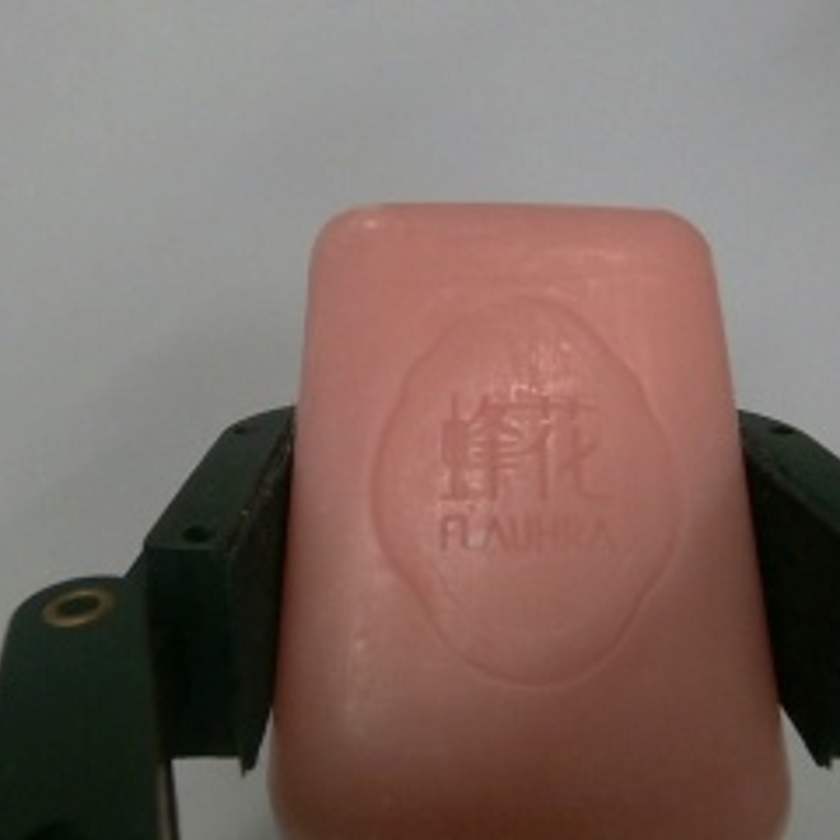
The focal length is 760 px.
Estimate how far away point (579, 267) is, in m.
0.079
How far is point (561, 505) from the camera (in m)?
0.072
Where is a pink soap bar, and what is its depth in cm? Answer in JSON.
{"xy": [530, 673], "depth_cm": 6.8}
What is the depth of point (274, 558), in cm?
7.6
